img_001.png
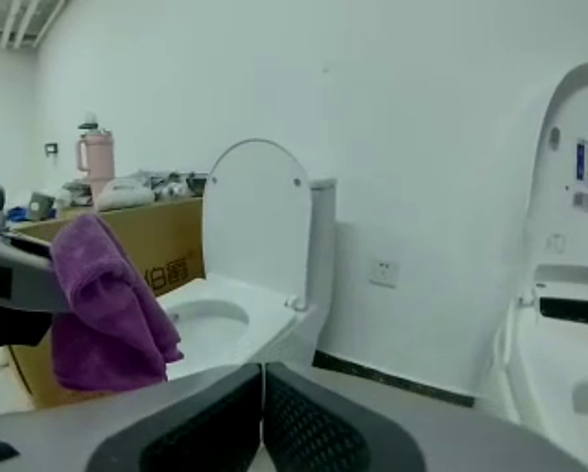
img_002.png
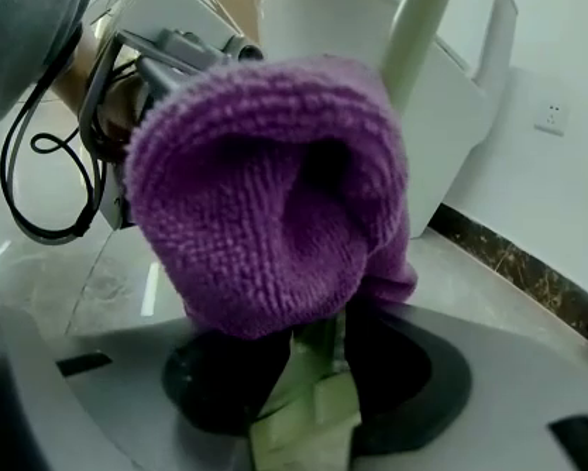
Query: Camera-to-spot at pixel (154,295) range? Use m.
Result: about 0.210 m
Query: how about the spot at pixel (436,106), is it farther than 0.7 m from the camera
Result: no
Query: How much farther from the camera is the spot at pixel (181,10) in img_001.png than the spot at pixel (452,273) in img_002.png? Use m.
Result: 0.627 m
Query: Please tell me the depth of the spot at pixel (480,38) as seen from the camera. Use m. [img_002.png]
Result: about 0.221 m
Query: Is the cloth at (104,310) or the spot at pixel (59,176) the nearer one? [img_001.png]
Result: the cloth at (104,310)
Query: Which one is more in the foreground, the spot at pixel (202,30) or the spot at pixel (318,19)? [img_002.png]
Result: the spot at pixel (202,30)
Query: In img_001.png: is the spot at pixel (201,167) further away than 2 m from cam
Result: no
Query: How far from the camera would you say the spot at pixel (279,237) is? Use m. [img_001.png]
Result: about 0.675 m
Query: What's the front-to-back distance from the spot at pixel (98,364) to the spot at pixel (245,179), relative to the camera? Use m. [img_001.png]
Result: about 0.559 m
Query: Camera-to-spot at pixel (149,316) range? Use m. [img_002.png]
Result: about 0.188 m
